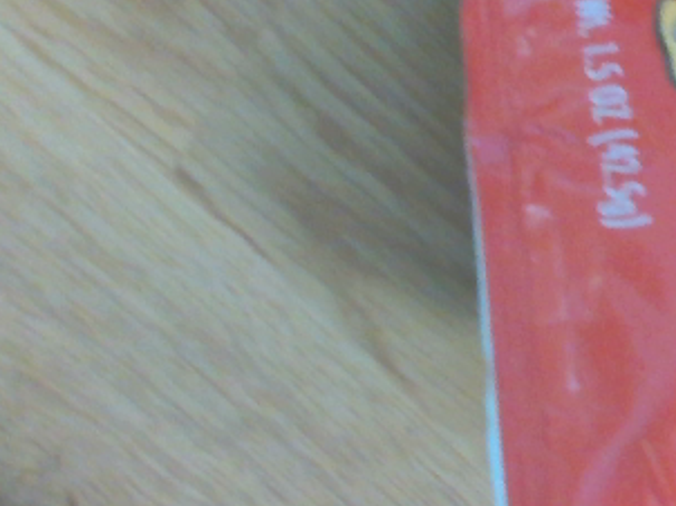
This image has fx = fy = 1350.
Of the two, the surface at (430, 157) and the surface at (113, 323), which one is farther back?
the surface at (430, 157)

Which has the lower depth value, the surface at (126, 455) or the surface at (437, 455)?
the surface at (126, 455)

I'd like the distance from the camera to the surface at (672, 332).
~0.167m

What depth does the camera see the surface at (110, 25) at?
~0.184m

please estimate depth for the surface at (504, 298)
~0.174m

Estimate how far the surface at (437, 455) lies from the surface at (672, 332) in the physical scene.
~0.053m

